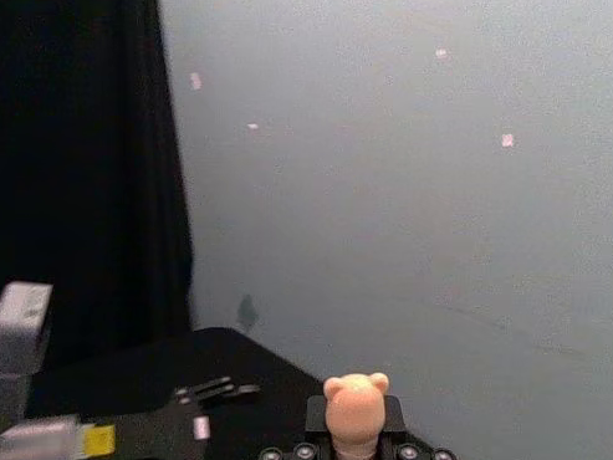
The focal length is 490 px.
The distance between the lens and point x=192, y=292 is 41 in.
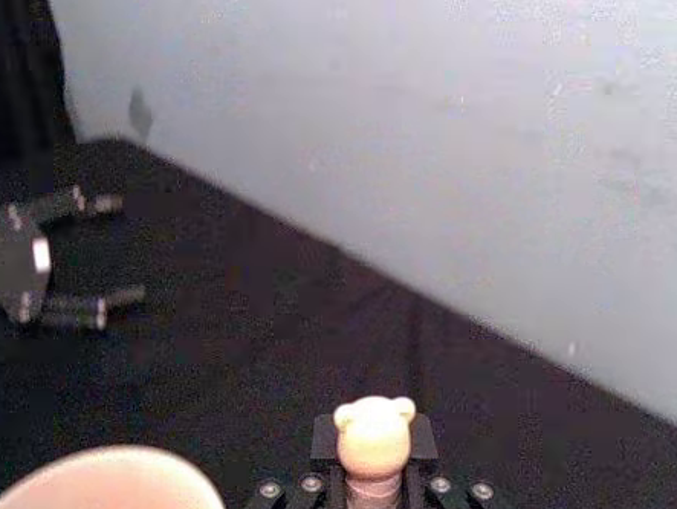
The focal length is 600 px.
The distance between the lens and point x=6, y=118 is 36 in.
